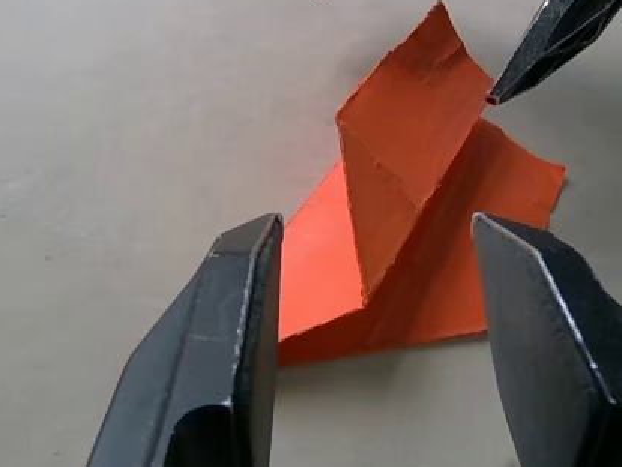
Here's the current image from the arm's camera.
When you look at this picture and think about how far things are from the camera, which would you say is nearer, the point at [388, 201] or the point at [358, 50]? The point at [388, 201].
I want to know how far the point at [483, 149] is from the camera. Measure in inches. 8 inches.
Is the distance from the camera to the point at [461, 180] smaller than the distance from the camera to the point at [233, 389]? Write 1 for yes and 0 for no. 0
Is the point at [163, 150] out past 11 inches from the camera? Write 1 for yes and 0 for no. 0
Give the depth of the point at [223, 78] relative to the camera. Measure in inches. 8 inches.
